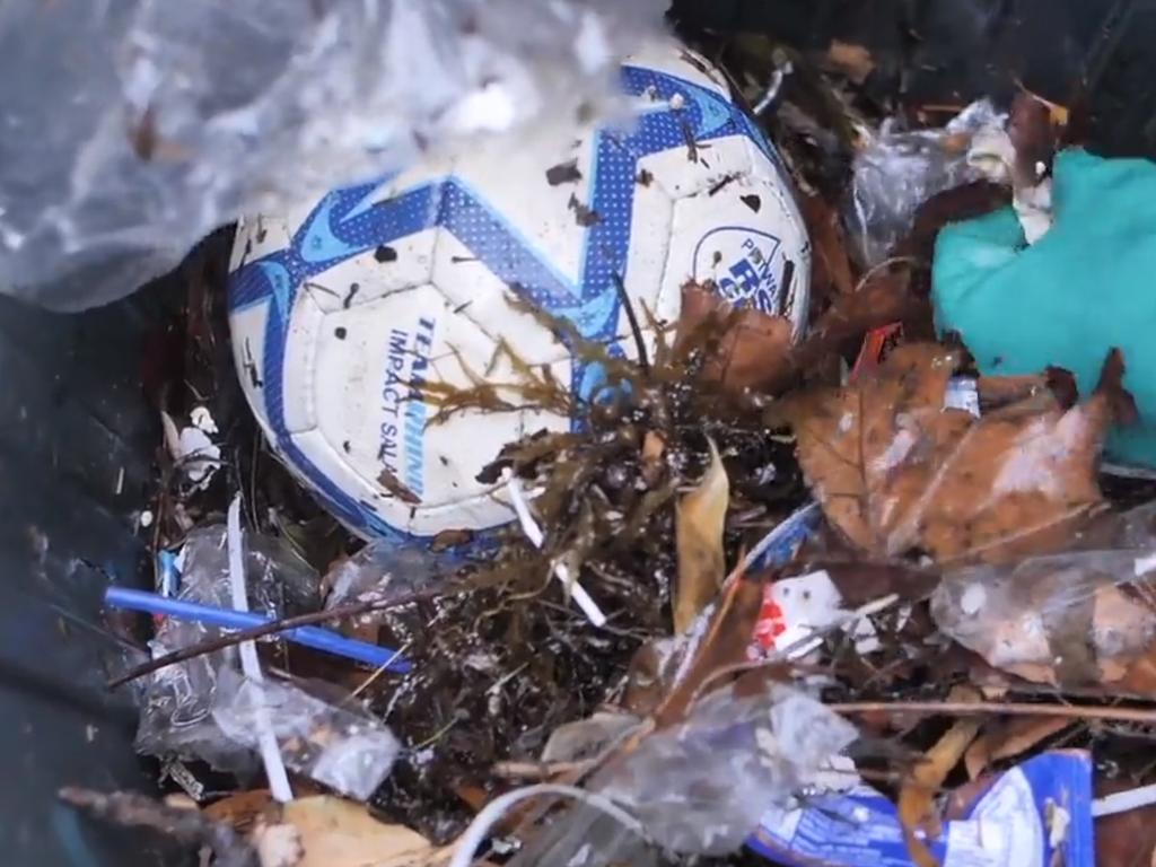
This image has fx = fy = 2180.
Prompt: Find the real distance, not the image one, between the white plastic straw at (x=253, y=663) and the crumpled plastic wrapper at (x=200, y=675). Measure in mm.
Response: 28 millimeters

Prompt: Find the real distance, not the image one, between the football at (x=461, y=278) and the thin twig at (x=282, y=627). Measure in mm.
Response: 135 millimeters

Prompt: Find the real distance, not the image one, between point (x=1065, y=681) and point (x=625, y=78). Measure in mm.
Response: 252 millimeters

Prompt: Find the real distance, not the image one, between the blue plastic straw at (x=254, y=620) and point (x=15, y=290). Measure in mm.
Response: 142 millimeters

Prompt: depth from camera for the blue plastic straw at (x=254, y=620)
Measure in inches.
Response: 30.4 inches

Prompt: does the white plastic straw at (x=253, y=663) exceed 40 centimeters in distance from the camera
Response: yes

